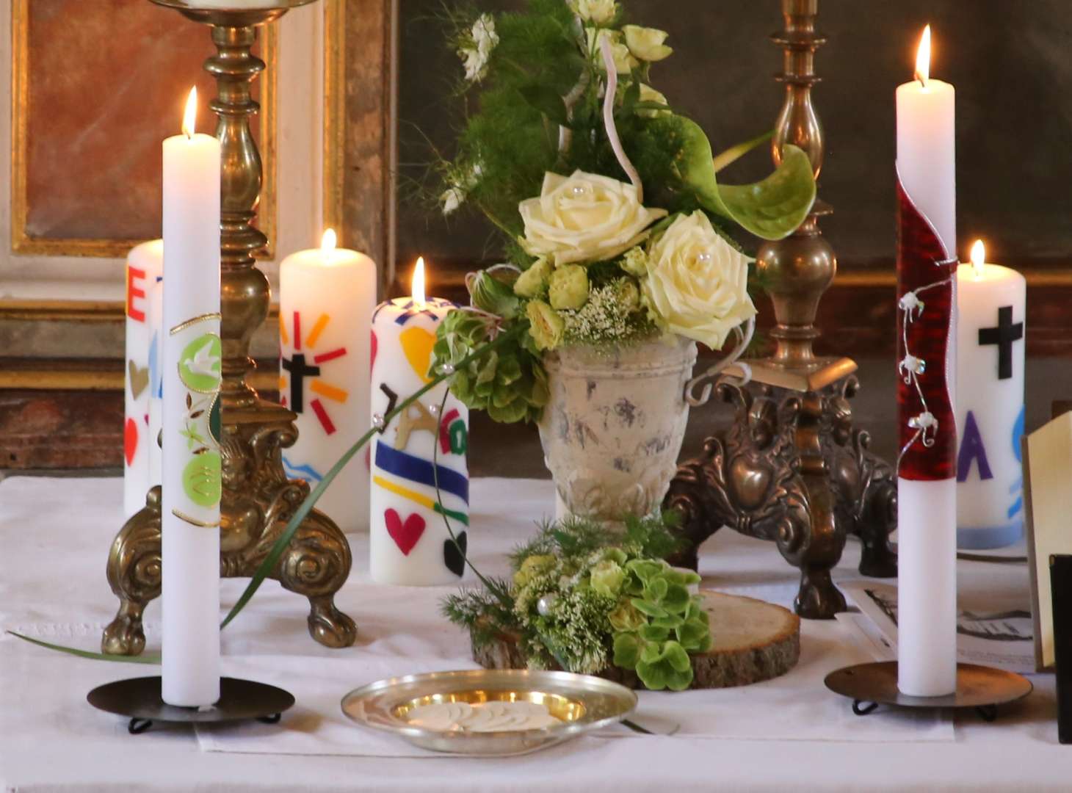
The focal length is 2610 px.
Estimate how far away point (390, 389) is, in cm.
200.2
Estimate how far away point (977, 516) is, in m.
2.144
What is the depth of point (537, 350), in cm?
180.7
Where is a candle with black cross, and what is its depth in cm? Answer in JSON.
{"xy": [988, 403], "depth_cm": 212.4}
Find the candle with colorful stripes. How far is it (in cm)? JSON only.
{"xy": [414, 450], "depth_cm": 200.3}
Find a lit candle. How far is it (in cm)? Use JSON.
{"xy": [924, 385], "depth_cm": 165.8}
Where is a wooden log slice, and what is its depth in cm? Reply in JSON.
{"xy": [727, 660], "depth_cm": 175.5}
